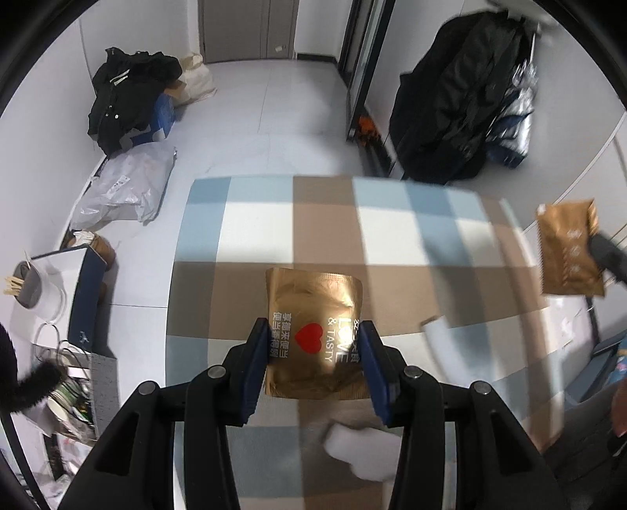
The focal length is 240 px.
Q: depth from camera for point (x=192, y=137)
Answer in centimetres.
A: 86.3 cm
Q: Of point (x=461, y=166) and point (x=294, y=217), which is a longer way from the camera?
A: Point (x=461, y=166)
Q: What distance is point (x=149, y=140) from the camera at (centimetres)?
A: 80.3 cm
